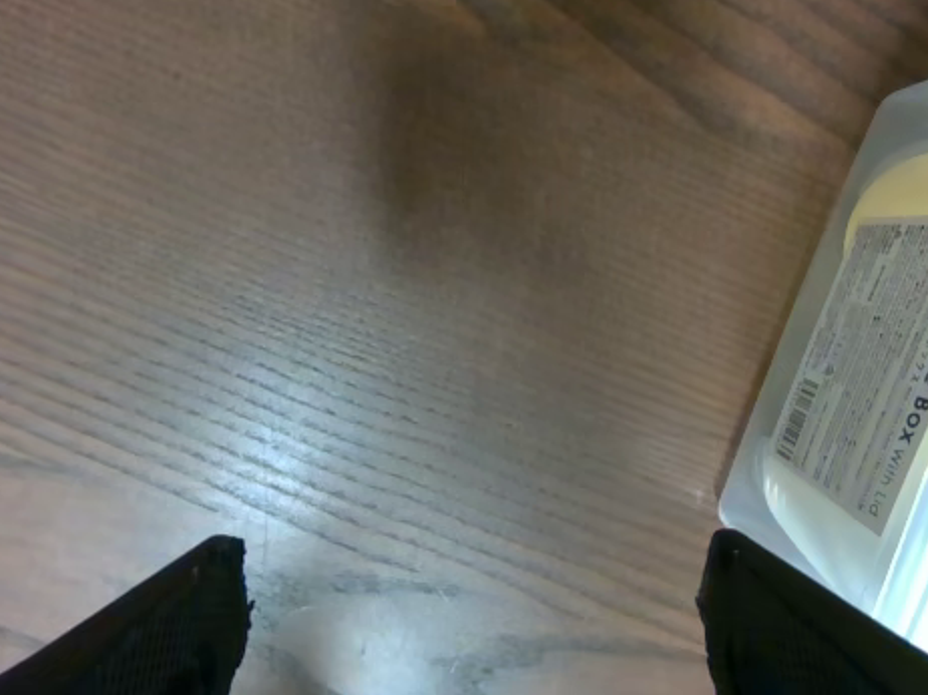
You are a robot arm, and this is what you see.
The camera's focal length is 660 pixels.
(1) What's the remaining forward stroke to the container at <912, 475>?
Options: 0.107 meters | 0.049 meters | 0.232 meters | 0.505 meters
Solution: 0.049 meters
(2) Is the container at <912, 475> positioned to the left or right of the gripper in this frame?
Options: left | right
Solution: right
